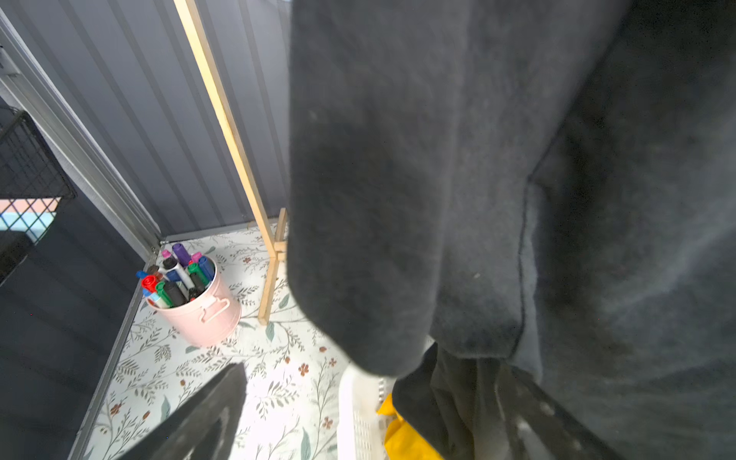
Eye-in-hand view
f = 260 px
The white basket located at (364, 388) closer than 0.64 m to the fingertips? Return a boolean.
true

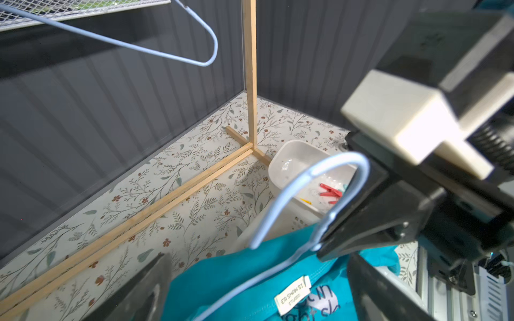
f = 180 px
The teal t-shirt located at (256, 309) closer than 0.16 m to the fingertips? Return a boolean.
true

